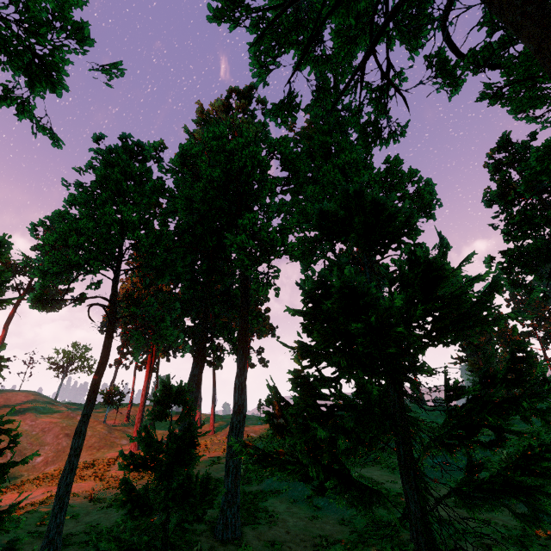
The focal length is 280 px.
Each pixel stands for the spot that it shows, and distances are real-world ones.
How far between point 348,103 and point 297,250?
7237mm

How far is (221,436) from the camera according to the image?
1329 inches

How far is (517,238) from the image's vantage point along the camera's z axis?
1805cm

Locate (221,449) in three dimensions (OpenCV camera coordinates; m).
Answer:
(-6.03, 19.54, 30.88)

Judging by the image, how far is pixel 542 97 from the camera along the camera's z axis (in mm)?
11586

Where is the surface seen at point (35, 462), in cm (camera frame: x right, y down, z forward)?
(-2589, 2022, 2975)

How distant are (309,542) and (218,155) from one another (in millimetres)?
19632

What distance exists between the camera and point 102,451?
106 feet

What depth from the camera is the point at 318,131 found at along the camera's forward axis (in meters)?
16.1

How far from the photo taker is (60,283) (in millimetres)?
14570

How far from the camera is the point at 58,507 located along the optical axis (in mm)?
12242

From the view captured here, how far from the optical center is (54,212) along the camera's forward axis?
15836mm

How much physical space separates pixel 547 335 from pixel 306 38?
7400 centimetres

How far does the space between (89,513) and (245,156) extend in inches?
911

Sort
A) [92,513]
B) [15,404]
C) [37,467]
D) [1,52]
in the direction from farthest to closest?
[15,404] > [37,467] > [92,513] > [1,52]

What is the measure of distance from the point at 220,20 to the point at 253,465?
13.6 meters

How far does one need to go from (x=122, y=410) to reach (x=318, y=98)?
63209 millimetres

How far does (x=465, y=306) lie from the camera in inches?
219

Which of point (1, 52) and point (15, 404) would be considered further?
point (15, 404)

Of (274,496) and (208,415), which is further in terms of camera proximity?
(208,415)

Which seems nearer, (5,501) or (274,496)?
(274,496)

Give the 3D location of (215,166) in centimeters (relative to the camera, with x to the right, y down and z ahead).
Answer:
(-421, -767, 1939)

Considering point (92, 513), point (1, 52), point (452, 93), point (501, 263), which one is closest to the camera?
point (1, 52)
